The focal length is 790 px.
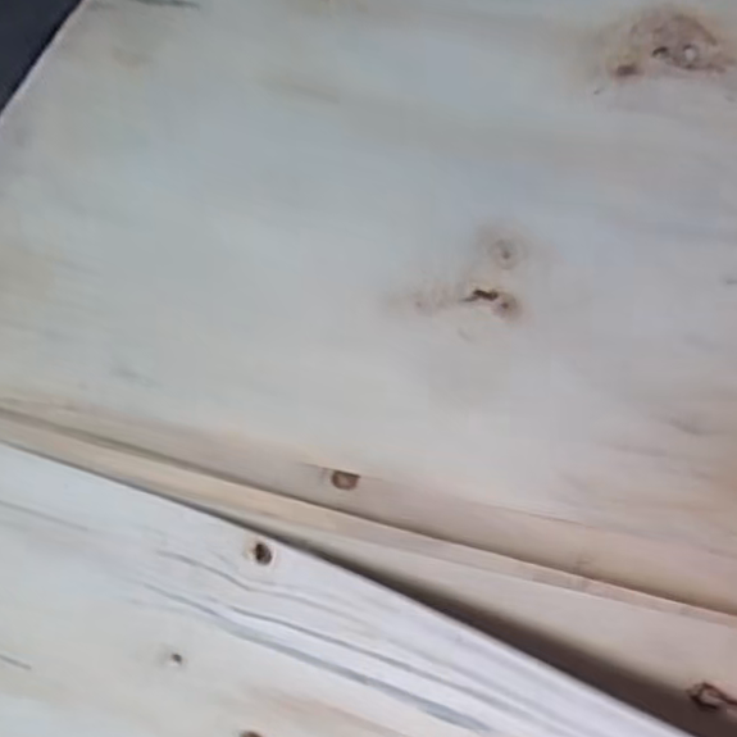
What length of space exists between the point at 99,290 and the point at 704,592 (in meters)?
0.806

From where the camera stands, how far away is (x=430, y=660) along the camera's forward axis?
0.638m

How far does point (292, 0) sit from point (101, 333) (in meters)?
0.553

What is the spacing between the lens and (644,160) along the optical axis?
1.021 meters

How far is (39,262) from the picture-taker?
1144mm

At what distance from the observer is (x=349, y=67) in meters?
1.218

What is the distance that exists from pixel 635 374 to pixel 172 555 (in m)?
0.520

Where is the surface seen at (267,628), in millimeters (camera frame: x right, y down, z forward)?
(-90, 243, 738)

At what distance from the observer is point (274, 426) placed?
964 millimetres

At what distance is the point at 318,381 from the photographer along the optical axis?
0.985 meters

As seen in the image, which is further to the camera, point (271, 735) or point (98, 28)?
point (98, 28)

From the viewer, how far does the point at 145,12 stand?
1.358 m

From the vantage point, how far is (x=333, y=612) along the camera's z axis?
0.704 m

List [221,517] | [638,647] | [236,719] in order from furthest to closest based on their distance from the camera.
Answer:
1. [221,517]
2. [236,719]
3. [638,647]

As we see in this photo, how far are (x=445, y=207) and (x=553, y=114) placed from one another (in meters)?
0.212

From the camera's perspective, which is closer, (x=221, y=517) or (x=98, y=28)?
(x=221, y=517)

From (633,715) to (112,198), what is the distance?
0.944 metres

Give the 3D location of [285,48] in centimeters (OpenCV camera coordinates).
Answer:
(-9.1, -42.0, 124.7)

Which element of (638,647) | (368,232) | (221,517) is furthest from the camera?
(368,232)

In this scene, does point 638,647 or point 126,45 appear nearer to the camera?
point 638,647

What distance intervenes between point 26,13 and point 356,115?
0.835 metres

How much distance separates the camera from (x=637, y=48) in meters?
1.100

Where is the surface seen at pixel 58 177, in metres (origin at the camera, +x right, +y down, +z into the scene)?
(-0.370, -0.222, 1.197)
